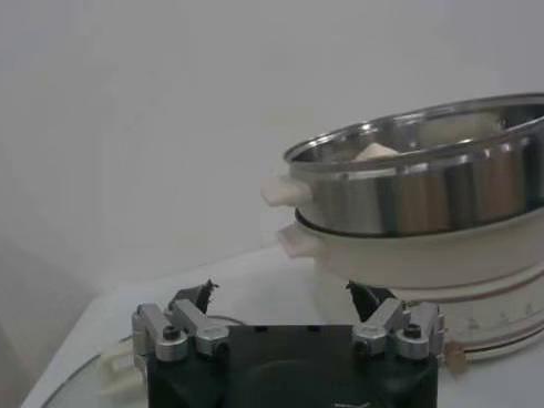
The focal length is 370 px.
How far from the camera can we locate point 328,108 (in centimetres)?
71.1

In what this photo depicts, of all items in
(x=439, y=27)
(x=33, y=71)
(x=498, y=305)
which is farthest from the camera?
(x=439, y=27)

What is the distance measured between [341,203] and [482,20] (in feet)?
2.074

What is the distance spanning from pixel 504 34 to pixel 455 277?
2.155 feet

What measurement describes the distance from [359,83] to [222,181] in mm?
326

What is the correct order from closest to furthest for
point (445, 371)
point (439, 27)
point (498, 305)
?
point (498, 305) < point (445, 371) < point (439, 27)

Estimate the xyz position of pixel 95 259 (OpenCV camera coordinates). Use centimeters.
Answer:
(-35.1, 11.1, 71.1)

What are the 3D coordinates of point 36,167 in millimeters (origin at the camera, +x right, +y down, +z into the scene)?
(-431, -66, 648)

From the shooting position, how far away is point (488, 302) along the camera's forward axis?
0.985 ft

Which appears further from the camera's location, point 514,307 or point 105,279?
point 105,279

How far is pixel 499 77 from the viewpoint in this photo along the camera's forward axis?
74.6cm

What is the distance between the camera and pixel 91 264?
2.337 feet

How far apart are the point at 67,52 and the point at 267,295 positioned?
53.2 cm

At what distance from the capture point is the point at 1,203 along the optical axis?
0.653 m

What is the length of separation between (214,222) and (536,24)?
29.52 inches

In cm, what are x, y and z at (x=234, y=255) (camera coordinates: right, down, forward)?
(-7.9, 10.7, 75.8)

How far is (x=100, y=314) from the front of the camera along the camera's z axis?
647 millimetres

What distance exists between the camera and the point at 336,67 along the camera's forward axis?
0.692m

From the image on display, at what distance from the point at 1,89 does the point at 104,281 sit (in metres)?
0.392

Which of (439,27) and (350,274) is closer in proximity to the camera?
(350,274)

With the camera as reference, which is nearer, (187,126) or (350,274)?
(350,274)

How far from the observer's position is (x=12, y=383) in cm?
75.0

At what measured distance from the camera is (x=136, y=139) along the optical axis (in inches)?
26.26
